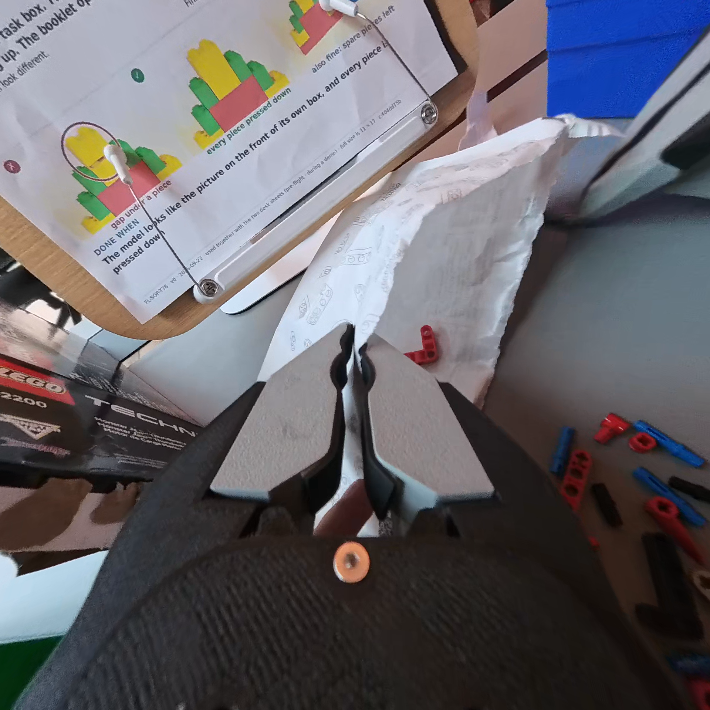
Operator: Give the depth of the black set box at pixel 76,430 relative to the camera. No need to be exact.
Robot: 5 in
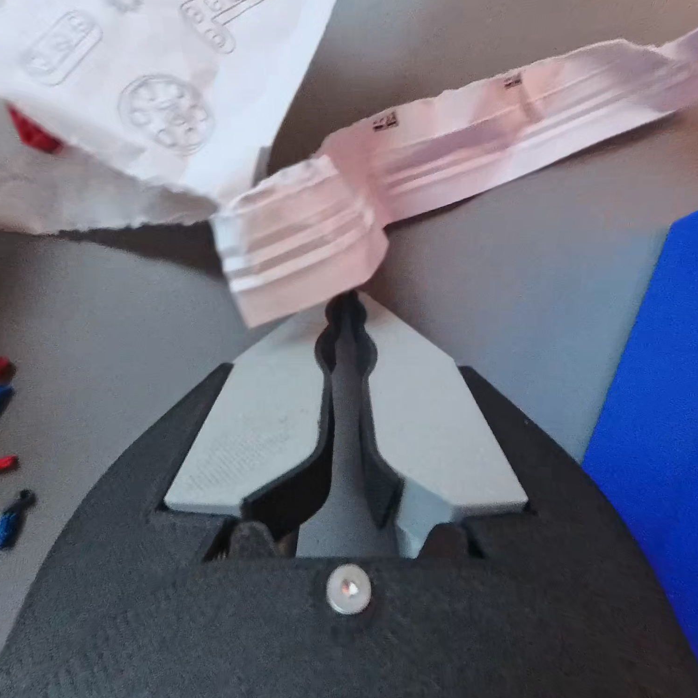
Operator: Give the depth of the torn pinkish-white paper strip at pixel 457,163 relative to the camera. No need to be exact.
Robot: 6 in
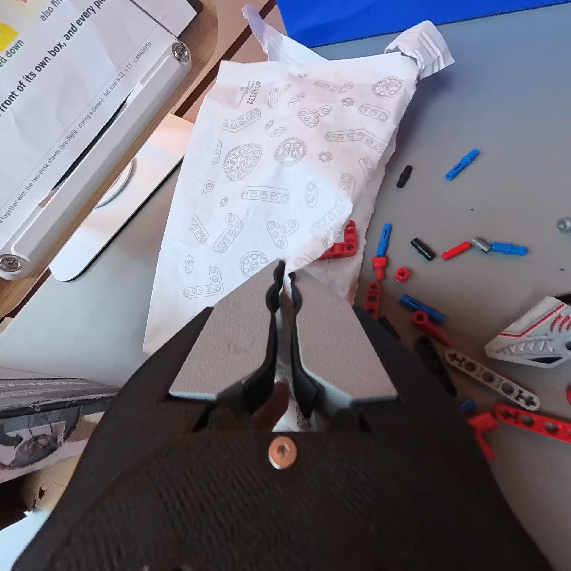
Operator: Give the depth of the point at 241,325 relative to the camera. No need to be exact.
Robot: 3 in
